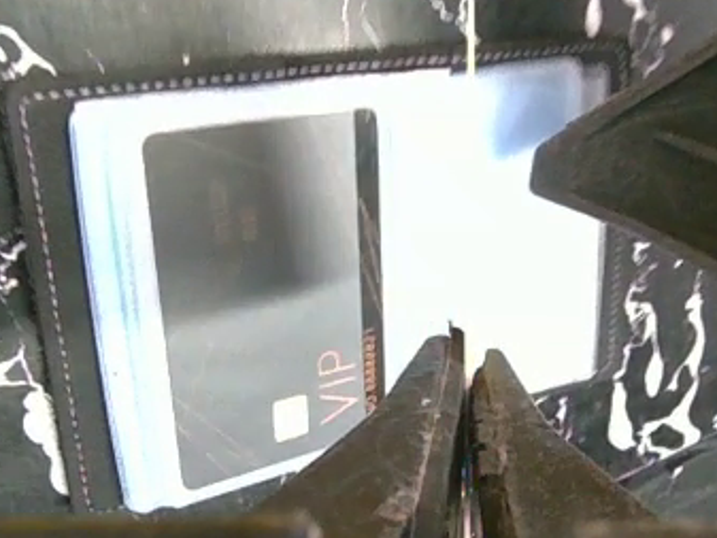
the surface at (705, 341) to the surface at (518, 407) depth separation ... 7.5 inches
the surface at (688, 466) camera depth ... 12.5 inches
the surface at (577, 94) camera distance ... 9.4 inches
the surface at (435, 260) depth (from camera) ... 9.2 inches
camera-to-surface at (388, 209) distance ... 8.8 inches
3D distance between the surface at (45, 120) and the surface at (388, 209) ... 3.0 inches
